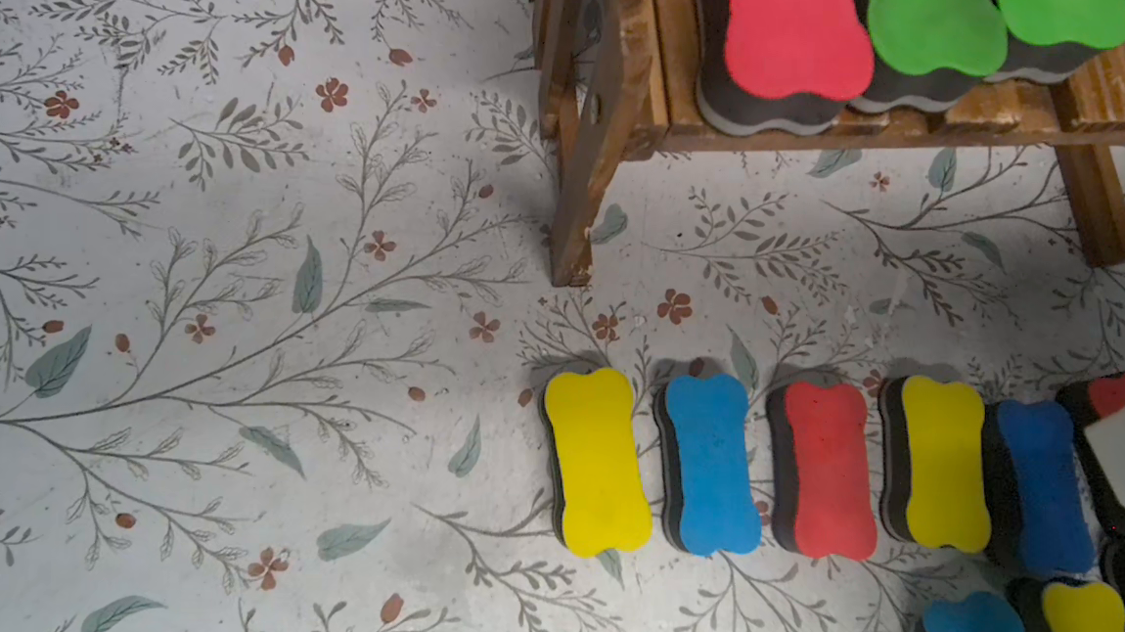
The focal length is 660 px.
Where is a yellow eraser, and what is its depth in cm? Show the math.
Pixel: (587, 400)
Opposite edges: (559, 467), (636, 456)
Apparent span = √((636 − 559)² + (467 − 456)²) = 78 px
Actual span ≈ 3.4 cm
Distance from the camera = focal length × actual span / apparent span = 660 × 3.4 / 78 = 28.8 cm
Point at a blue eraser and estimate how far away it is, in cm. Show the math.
Pixel: (711, 518)
Opposite edges: (665, 467), (746, 462)
Apparent span = √((746 − 665)² + (467 − 462)²) = 81 px
Actual span ≈ 3.5 cm
Distance from the camera = focal length × actual span / apparent span = 660 × 3.5 / 81 = 28.5 cm
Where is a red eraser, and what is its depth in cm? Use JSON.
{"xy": [795, 33], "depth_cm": 15.9}
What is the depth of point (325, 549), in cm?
27.9
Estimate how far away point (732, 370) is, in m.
0.314
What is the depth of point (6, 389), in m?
0.284
